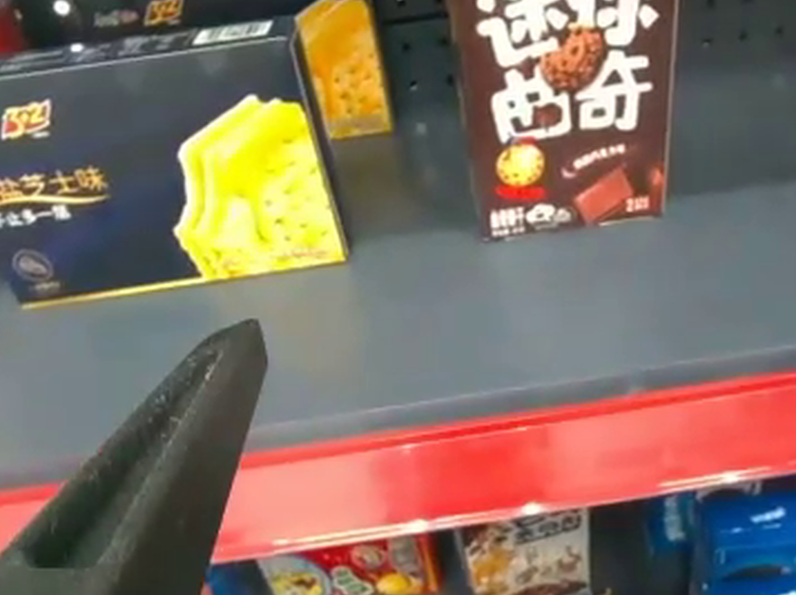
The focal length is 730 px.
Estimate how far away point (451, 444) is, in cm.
25.2
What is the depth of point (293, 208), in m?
0.326
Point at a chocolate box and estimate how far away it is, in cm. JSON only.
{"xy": [562, 38], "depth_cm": 29.3}
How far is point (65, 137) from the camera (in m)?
0.295
